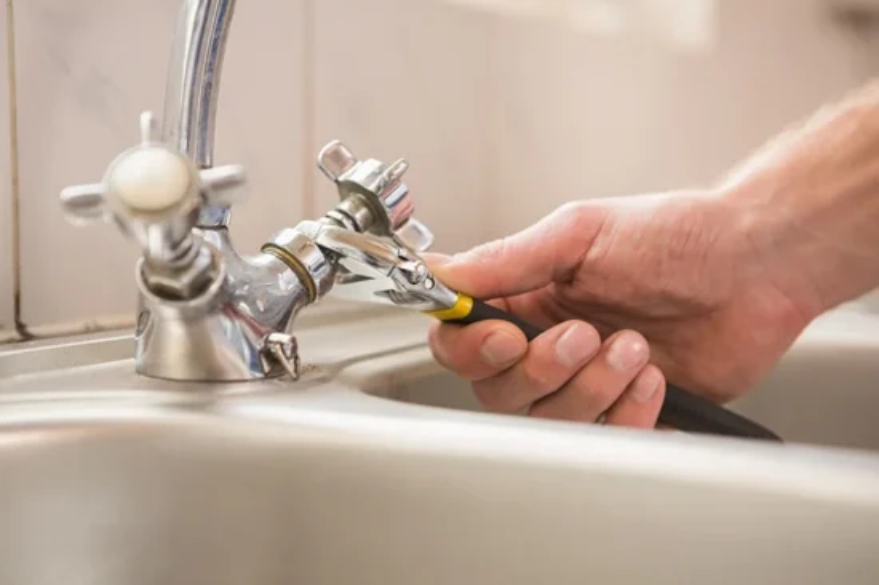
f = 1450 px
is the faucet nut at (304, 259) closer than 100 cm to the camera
yes
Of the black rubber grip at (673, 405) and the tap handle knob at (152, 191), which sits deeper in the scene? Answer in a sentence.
The black rubber grip is the farther one.
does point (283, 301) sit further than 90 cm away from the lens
no
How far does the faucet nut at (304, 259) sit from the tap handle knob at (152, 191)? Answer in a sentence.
The distance is about 9.7 cm.
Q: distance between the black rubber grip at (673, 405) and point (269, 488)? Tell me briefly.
Looks like 19.7 cm.
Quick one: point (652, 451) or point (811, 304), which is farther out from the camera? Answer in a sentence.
My answer is point (811, 304).
